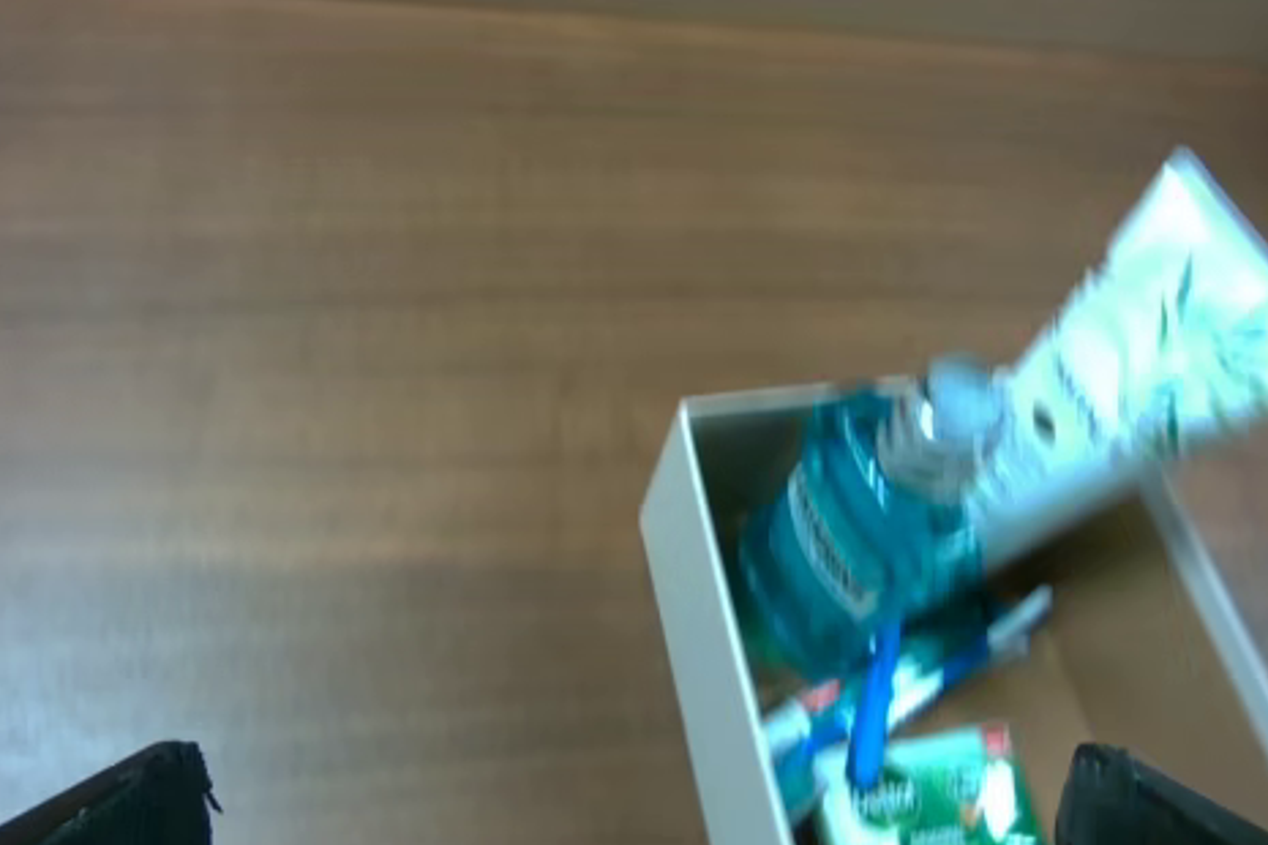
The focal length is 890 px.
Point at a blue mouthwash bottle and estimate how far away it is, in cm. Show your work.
Location: (860, 549)
Endpoints: (796, 465), (979, 574)
Size in the image = √((979 − 796)² + (574 − 465)²) = 213 px
Physical size ≈ 7.0 cm
Distance from the camera = focal length × physical size ÷ size in the image = 890 × 7.0 ÷ 213 = 29.2 cm
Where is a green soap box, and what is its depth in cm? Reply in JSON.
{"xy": [925, 835], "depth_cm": 33.4}
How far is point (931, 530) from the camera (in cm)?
27.2
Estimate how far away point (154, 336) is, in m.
0.420
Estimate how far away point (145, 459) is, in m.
0.390
